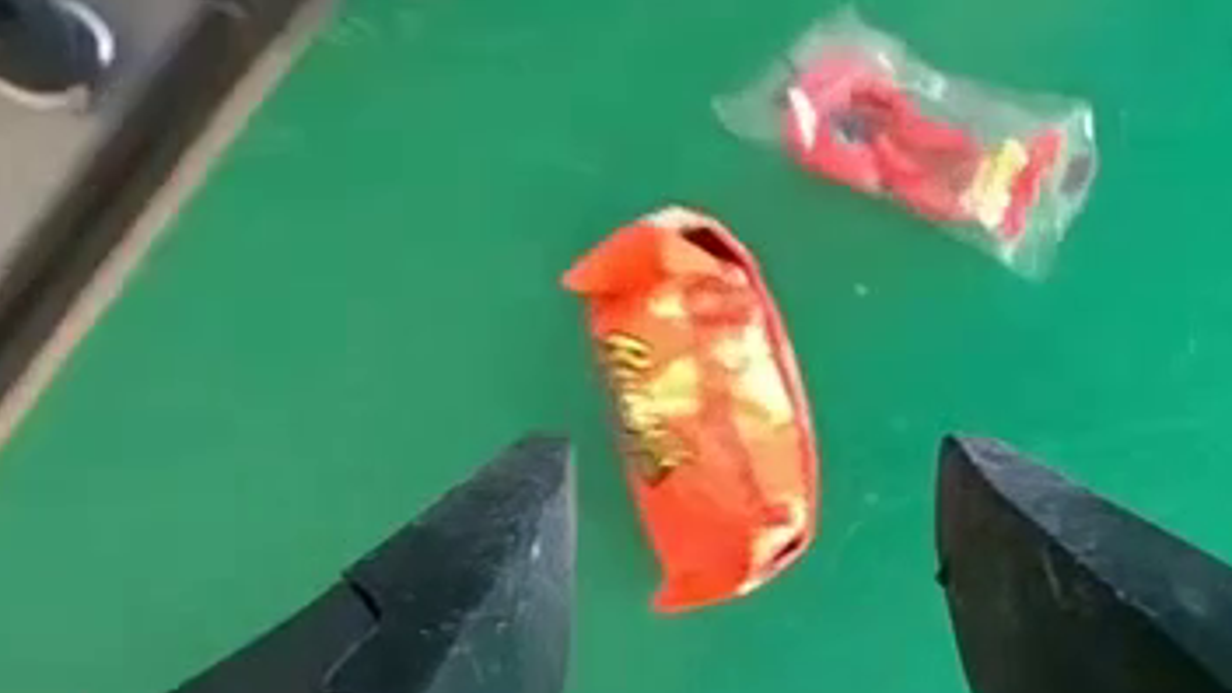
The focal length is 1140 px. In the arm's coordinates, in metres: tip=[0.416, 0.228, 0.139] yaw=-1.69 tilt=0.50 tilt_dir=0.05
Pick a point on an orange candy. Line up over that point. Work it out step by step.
Orange candy: pixel (701, 411)
Going straight down, the gripper lands at: (782, 480)
Error right in the picture ≈ -0.016 m
Error up in the picture ≈ 0.014 m
Picture right, in the arm's axes = (cos(yaw), sin(yaw)) = (cos(-1.69), sin(-1.69)) = (-0.119, -0.993)
Picture up, in the arm's axes = (-sin(yaw), cos(yaw)) = (0.993, -0.119)
Move = error right × picture right + error up × picture up = -0.016 × (-0.119, -0.993) + 0.014 × (0.993, -0.119) = (0.016, 0.014) m
Goal = tip + move = (0.416, 0.228) + (0.016, 0.014) = (0.432, 0.242) m
Distance to move = √(0.016² + 0.014²) = 0.021 m
Lined up before the move (within 0.02 m)? 0.021 ≥ 0.02, so no
